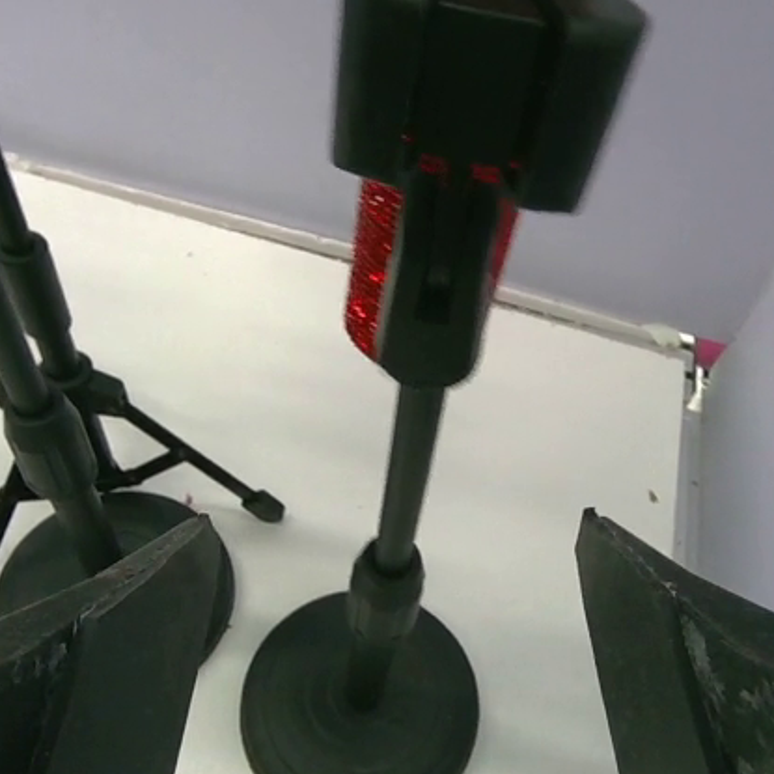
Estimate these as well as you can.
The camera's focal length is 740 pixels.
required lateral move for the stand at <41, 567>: left
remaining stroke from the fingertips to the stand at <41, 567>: 9.6 cm
